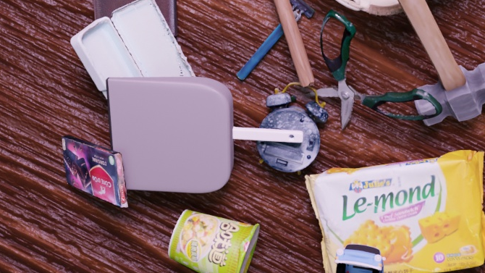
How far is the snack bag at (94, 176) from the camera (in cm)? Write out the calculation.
Opposite edges: (63, 136), (126, 207)
Real span across the line of sight: about 13.3 cm
Span in the image = sqrt((126 - 63)^2 + (207 - 136)^2) = 95 px
Focal length: about 660 px
Depth = focal length * real span / span in the image = 660 * 13.3 / 95 = 92.4 cm
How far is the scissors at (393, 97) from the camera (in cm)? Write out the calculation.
Opposite edges: (324, 16), (435, 116)
Real span across the line of sight: about 19.6 cm
Span in the image = sqrt((435 - 324)^2 + (116 - 16)^2) = 149 px
Depth = focal length * real span / span in the image = 660 * 19.6 / 149 = 86.8 cm
